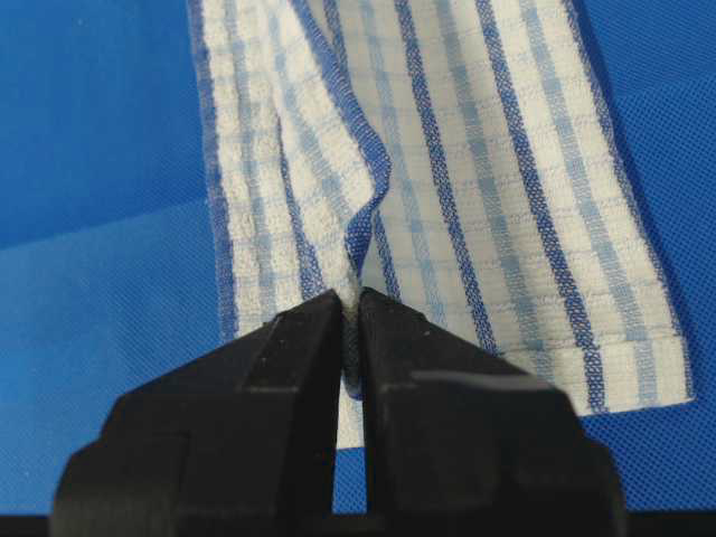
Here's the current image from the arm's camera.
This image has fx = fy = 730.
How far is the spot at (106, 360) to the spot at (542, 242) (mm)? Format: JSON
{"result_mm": 140}

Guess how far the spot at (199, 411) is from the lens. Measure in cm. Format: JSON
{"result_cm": 8.0}

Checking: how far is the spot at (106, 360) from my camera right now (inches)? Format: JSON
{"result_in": 9.2}

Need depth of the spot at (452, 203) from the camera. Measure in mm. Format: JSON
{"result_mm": 220}

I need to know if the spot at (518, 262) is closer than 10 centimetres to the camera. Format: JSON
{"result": false}

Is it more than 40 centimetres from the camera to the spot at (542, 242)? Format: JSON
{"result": false}

